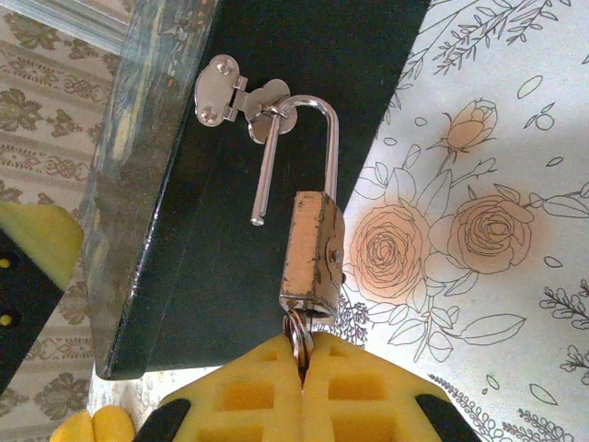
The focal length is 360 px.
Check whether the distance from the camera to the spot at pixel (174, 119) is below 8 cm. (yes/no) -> no
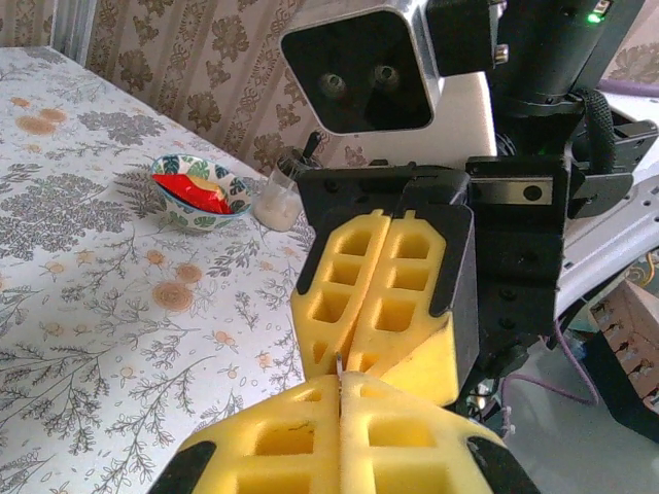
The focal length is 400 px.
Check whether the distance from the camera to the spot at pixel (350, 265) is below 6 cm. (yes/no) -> no
